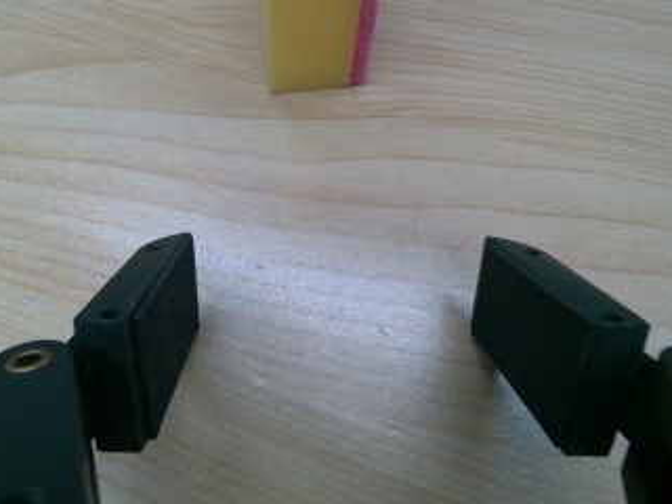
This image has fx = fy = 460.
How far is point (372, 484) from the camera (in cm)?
9.3
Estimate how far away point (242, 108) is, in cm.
14.1
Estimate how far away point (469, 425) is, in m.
0.098
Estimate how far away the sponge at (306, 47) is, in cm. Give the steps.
Actual size ≈ 3.0 cm
Edge pixels: (265, 47), (368, 47)
Size in pixels = 368 − 265 = 103 px
Distance = focal length × actual size / size in pixels = 460 × 3.0 / 103 = 13.4 cm
